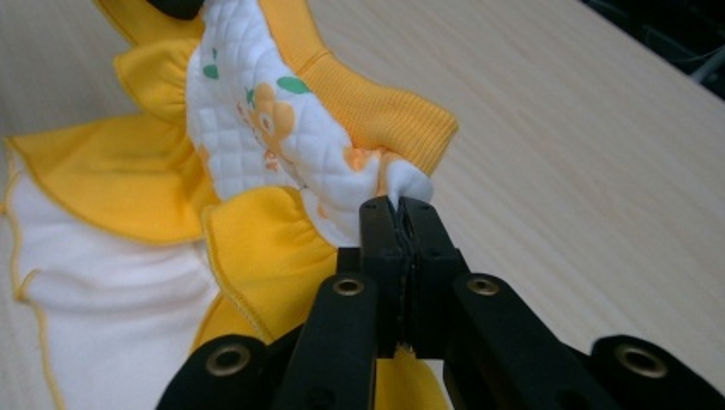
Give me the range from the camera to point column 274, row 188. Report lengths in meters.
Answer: 0.115 m.
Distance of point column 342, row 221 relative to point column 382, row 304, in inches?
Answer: 1.3 in.
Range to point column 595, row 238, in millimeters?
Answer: 234 mm.
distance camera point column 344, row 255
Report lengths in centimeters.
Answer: 8.6 cm.
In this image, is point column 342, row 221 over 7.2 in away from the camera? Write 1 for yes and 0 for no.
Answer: 0
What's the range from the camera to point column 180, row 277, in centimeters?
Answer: 19.3 cm.
